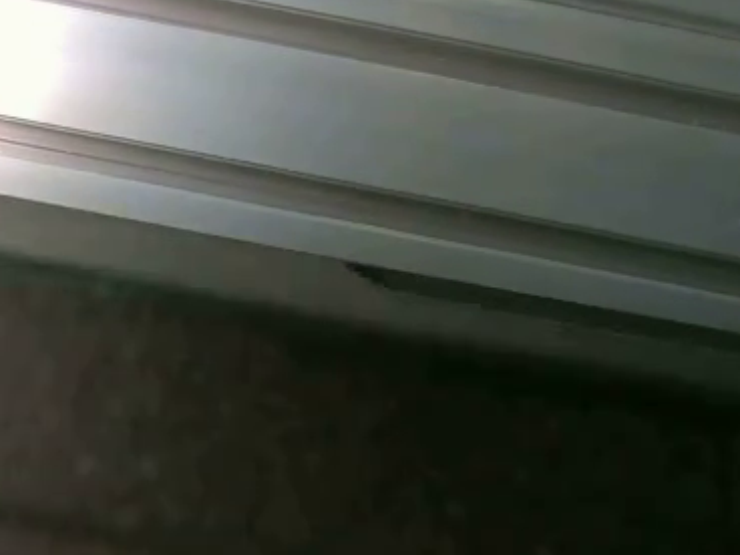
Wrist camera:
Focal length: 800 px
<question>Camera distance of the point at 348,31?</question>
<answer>19.7 cm</answer>
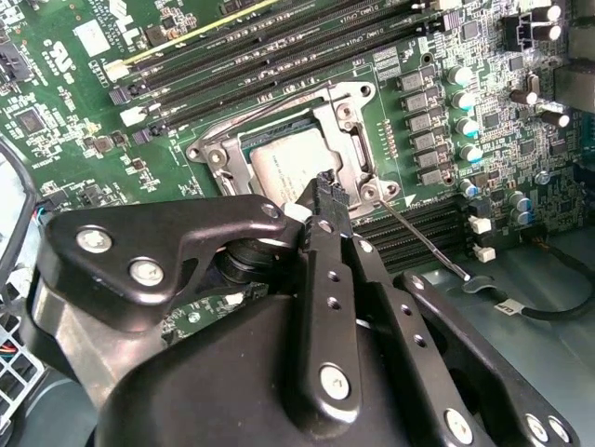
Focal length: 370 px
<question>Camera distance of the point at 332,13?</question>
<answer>16.6 cm</answer>
